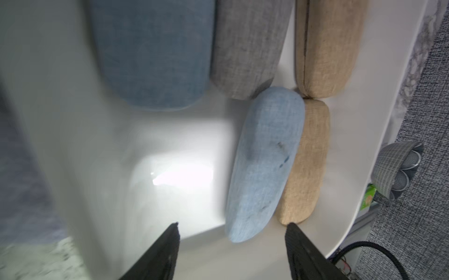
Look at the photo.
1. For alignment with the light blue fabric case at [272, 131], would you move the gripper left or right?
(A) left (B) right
B
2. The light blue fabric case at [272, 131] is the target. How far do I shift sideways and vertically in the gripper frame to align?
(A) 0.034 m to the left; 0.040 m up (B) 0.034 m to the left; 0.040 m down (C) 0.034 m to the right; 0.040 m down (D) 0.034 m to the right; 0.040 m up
D
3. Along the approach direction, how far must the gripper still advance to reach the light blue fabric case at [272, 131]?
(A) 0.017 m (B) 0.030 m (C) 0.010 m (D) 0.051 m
D
